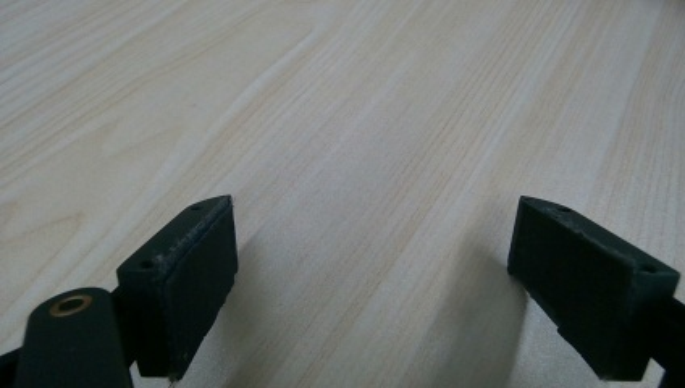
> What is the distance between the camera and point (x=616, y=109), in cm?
Estimated at 13.3 cm.
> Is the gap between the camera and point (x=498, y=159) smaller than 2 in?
No.
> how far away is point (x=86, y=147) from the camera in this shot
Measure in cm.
About 12.2 cm from the camera.
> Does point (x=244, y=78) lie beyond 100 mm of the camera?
Yes.
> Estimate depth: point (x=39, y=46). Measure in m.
The depth is 0.147 m.
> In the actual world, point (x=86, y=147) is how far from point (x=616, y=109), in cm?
Close to 19.6 cm.
